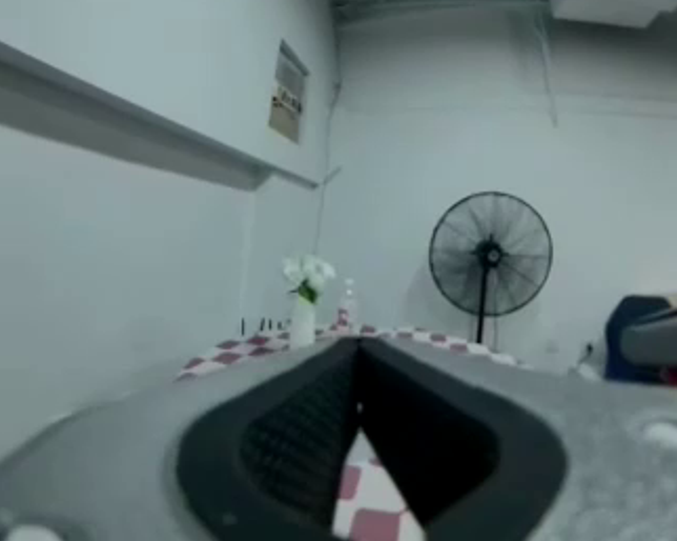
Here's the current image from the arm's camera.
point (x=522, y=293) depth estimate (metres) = 1.92
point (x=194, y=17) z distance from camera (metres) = 0.86
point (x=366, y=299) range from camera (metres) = 2.33
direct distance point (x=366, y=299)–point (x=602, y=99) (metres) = 2.35
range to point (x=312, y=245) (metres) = 2.39
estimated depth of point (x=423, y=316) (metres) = 2.24
